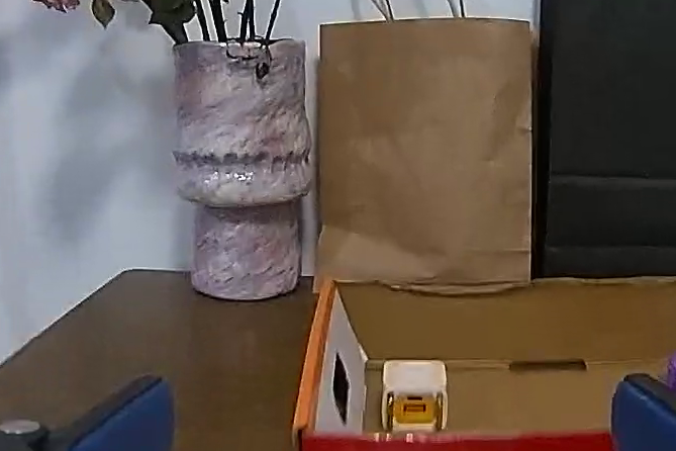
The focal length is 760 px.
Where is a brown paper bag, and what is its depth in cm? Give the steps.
Location: (424, 105)
Edge pixels: (317, 107), (530, 108)
Size in pixels = √((530 - 317)² + (108 - 107)²) = 213 px
Physical size ≈ 20.5 cm
Distance = focal length × physical size / size in pixels = 760 × 20.5 / 213 = 73.1 cm
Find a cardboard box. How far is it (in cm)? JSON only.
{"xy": [537, 356], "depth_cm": 54.4}
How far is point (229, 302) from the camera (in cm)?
68.8
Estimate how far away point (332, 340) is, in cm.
45.3
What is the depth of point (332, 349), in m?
0.434
